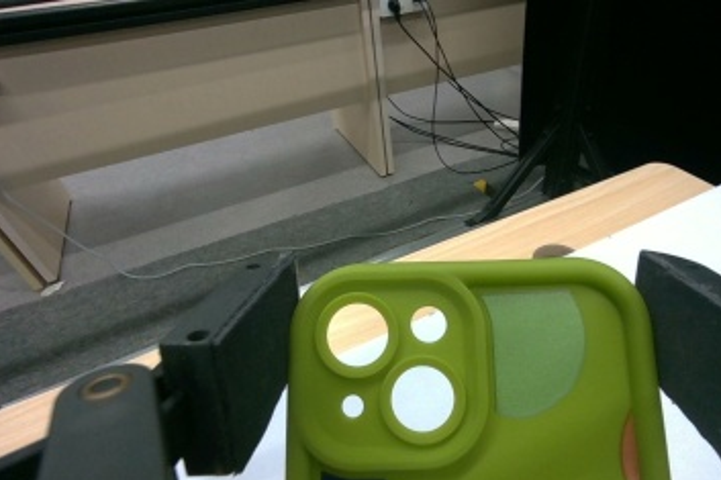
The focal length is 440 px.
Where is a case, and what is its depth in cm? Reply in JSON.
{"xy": [476, 389], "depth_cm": 8.4}
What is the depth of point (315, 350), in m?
0.087
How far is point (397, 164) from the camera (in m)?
1.885
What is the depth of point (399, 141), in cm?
203.9
